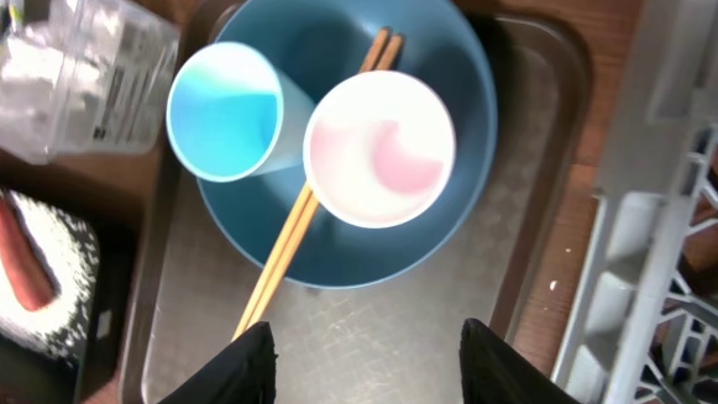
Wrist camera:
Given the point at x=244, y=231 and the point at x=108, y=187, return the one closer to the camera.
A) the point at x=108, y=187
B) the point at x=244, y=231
B
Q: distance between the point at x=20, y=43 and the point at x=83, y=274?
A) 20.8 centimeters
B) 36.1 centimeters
A
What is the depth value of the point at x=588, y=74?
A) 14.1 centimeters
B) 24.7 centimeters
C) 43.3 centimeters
B
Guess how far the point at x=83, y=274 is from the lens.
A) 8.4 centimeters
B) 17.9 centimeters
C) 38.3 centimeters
C
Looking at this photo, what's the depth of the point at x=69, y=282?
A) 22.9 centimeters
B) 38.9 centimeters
B
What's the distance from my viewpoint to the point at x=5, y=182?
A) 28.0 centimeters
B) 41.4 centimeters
B
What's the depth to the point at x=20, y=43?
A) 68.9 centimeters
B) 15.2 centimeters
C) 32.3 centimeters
C
